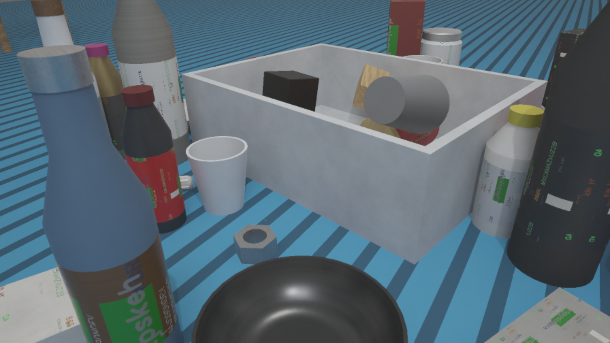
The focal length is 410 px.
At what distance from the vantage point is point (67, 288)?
24.6 centimetres

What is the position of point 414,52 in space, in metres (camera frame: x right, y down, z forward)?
(0.204, -0.220, 0.761)

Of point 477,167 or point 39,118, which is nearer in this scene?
point 39,118

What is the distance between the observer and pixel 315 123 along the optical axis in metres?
0.43

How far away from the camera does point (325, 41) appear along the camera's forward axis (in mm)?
1440

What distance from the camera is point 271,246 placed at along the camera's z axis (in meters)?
0.41

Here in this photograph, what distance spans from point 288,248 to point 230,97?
21.7cm

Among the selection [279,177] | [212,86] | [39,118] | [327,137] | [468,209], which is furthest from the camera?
[212,86]

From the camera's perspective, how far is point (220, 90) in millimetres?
541

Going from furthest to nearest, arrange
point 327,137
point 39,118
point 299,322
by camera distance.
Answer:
point 327,137 → point 299,322 → point 39,118

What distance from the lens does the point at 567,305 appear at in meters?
0.34

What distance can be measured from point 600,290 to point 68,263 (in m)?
0.42

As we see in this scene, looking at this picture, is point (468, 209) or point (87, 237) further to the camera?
point (468, 209)

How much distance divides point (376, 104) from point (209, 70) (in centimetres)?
28.1

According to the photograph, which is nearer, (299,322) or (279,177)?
(299,322)

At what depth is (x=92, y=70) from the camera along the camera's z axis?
0.57 meters

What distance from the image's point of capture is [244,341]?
320 millimetres

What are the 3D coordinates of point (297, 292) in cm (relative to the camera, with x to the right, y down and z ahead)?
(-0.7, 10.5, 35.6)

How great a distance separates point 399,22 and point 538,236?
500mm

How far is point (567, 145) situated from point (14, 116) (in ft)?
3.01

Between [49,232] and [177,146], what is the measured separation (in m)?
0.38

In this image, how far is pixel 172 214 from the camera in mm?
451

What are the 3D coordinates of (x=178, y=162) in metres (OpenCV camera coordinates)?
(-0.187, -0.014, 0.605)
